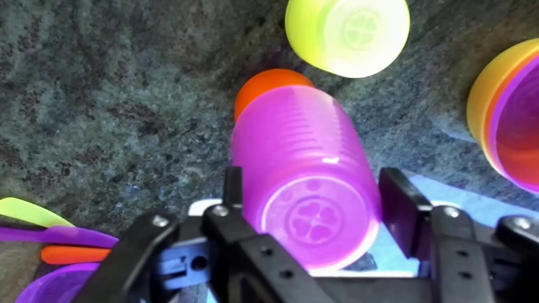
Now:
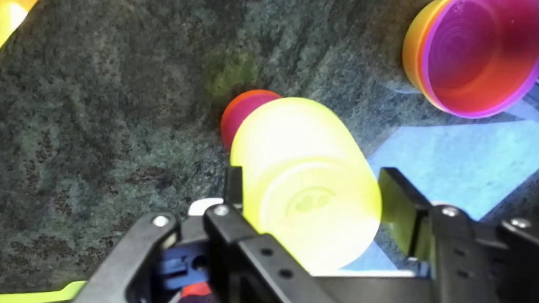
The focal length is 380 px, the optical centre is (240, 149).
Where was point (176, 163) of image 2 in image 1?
[170, 111]
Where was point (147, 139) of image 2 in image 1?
[148, 71]
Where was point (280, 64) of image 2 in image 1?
hidden
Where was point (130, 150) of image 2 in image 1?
[124, 76]
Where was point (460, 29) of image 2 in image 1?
out of view
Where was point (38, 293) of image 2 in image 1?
out of view
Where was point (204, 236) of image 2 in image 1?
on the gripper
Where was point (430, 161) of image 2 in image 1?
hidden
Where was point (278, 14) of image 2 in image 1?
out of view
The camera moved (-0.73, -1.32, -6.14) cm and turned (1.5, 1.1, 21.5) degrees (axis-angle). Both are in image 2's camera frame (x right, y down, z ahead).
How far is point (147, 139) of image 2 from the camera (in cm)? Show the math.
In image 1: (148, 71)
Lens distortion: small
Corrected for the turn = (148, 71) rotated by (-1.5, -1.1, -21.5) degrees = (120, 121)
Disparity in x = 120 - 147 = -27 px
Pixels from centre = 120 - 240 = -120 px
Depth = (focal length * move right - pixels from centre * move ahead) / disparity = (380 * (-0.73) - (-120) * (-6.14)) / (-27) = (-277.4 - 736.8) / (-27) = -1014.2 / (-27) = 37.6 cm
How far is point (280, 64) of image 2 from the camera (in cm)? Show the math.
In image 1: hidden, so can't triangulate
Depth ~ 37.2 cm
